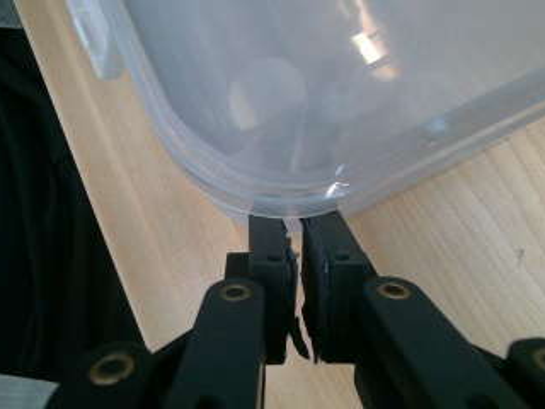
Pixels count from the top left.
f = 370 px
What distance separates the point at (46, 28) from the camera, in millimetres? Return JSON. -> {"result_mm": 270}
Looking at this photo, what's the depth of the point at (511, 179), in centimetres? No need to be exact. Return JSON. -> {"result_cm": 21}
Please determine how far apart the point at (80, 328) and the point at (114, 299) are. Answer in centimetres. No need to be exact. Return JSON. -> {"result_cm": 3}
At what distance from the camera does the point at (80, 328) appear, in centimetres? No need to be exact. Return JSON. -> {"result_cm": 26}
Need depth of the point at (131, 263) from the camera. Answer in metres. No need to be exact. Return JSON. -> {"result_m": 0.23}
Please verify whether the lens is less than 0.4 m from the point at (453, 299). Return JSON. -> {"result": true}
